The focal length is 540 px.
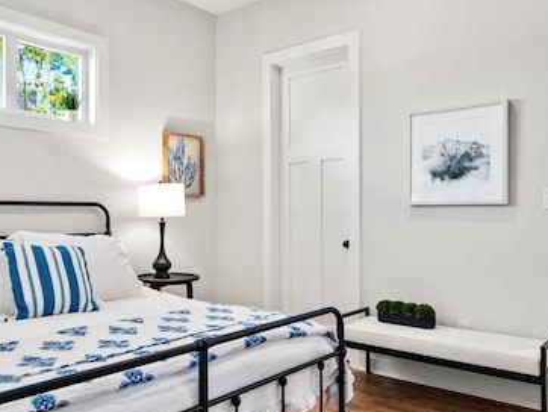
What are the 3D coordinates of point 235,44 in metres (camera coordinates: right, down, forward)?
(-0.34, -1.42, 4.75)

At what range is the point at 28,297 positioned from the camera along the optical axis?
103 inches

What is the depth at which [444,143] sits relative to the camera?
3.50 metres

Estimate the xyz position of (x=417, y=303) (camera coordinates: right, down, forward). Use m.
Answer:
(0.96, 0.66, 3.59)

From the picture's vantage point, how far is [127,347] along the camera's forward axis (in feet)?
6.67

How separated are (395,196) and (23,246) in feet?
7.81

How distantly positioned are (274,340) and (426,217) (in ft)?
5.71

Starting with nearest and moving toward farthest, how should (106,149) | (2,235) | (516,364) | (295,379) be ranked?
1. (295,379)
2. (516,364)
3. (2,235)
4. (106,149)

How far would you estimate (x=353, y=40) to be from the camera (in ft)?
13.0

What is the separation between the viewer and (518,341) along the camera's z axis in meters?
3.07

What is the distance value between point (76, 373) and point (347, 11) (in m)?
3.34

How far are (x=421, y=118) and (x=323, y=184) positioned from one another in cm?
98

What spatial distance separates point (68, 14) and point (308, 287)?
8.91 feet

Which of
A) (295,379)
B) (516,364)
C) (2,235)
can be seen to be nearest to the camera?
(295,379)

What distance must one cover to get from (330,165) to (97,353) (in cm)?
266

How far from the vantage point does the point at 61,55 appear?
3.83 m

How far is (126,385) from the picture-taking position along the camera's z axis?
167 centimetres

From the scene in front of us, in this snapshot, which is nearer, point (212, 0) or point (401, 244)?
point (401, 244)

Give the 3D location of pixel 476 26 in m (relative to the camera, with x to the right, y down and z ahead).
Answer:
(1.27, -1.12, 3.40)

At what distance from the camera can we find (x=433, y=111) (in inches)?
140

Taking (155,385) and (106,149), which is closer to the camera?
(155,385)

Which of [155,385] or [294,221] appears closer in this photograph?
[155,385]

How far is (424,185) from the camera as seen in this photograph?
358 centimetres
